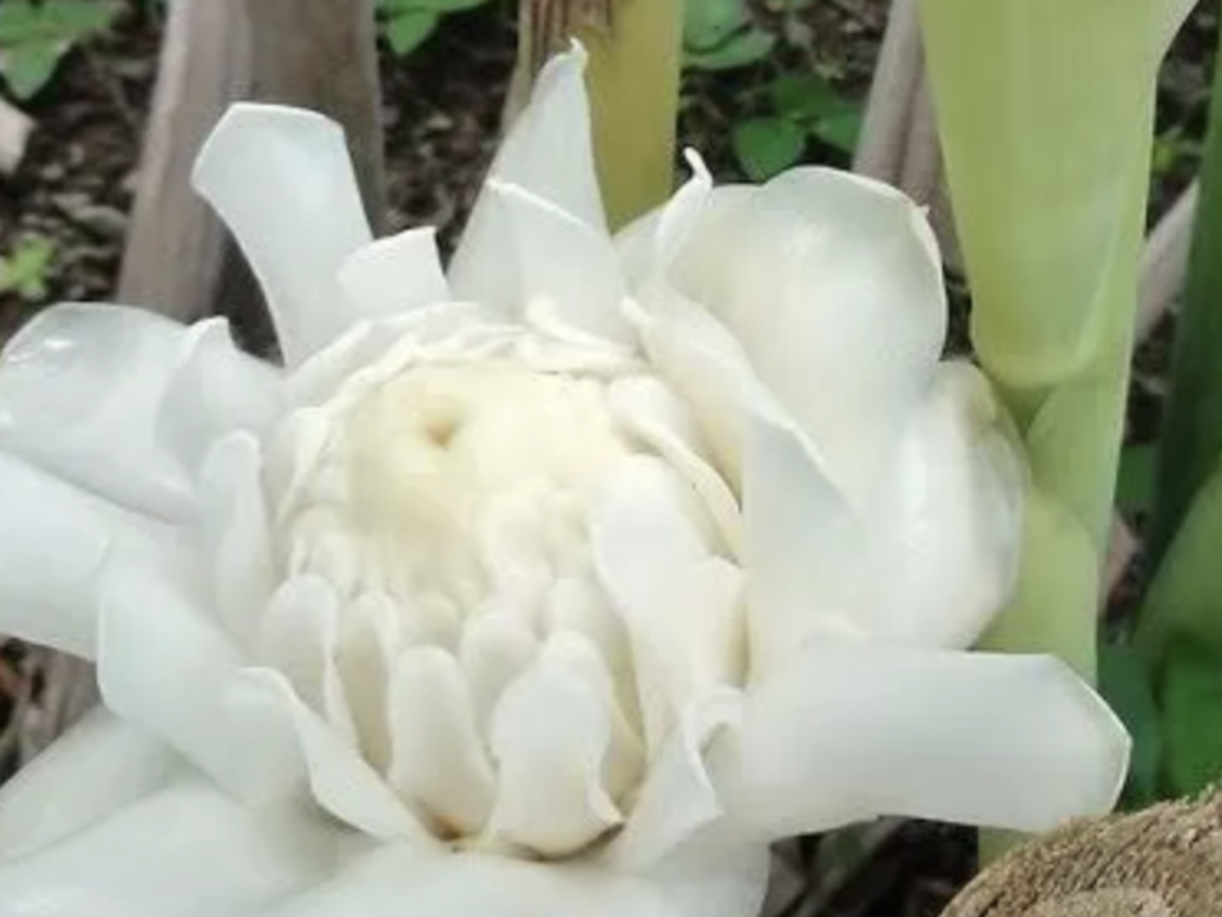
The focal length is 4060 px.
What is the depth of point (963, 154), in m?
0.40
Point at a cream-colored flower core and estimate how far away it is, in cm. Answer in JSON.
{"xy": [494, 577], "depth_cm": 40.6}
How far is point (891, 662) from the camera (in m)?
0.40
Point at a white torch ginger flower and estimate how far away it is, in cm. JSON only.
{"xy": [481, 684], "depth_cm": 40.9}
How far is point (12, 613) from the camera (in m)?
0.45
